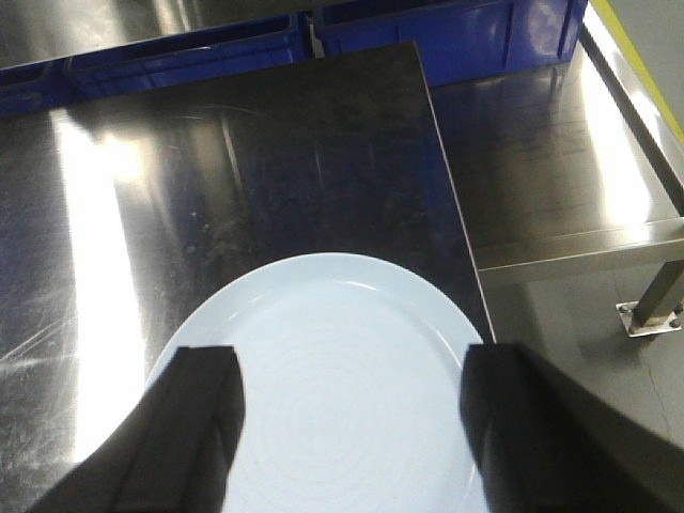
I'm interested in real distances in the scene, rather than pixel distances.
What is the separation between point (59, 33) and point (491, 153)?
71.5cm

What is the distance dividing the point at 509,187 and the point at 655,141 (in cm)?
23.7

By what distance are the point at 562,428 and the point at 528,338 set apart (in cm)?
111.1

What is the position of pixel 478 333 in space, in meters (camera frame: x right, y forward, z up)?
(0.069, 0.268, -0.048)

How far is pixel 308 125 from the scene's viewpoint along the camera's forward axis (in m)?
0.412

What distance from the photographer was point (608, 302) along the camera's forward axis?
1133mm

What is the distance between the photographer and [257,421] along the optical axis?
27.9 cm

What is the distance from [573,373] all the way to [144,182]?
943mm

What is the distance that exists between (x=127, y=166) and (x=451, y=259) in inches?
10.29

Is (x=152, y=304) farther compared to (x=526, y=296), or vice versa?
(x=526, y=296)

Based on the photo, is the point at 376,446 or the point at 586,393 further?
the point at 376,446

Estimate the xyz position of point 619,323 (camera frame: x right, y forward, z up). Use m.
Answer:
(0.569, 1.100, -0.175)

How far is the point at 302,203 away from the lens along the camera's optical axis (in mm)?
367

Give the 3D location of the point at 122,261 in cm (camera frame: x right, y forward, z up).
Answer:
(-14.9, 36.2, -1.6)

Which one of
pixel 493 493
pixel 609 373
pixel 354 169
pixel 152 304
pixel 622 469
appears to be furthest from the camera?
pixel 609 373

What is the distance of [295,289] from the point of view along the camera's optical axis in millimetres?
315

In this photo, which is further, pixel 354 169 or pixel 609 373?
pixel 609 373

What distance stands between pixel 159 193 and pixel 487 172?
0.655 meters

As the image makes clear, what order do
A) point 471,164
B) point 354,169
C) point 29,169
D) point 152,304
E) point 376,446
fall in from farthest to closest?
1. point 471,164
2. point 29,169
3. point 354,169
4. point 152,304
5. point 376,446

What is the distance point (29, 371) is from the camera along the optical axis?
12.72 inches

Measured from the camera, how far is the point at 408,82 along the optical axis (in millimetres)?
425

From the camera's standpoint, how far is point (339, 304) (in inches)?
12.17

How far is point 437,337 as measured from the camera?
0.936 feet
